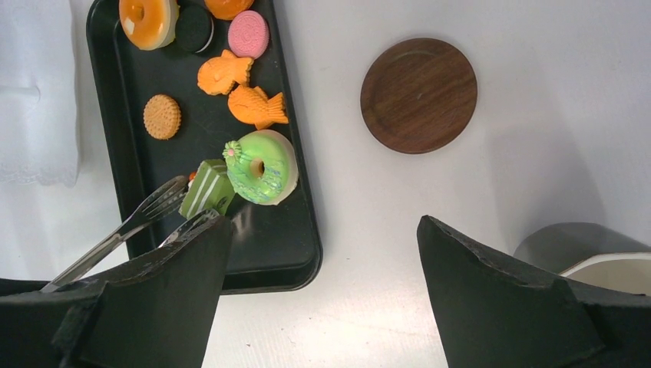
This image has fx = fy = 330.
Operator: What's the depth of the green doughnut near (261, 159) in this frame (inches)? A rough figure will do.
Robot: about 11 in
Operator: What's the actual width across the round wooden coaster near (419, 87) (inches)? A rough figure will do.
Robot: about 3 in
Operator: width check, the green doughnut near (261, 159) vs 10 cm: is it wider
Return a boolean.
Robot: false
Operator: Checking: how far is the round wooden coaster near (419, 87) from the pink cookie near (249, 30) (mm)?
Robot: about 167 mm
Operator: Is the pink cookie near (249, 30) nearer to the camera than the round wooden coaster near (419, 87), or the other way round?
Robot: the round wooden coaster
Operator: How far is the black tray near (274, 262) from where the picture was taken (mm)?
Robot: about 326 mm
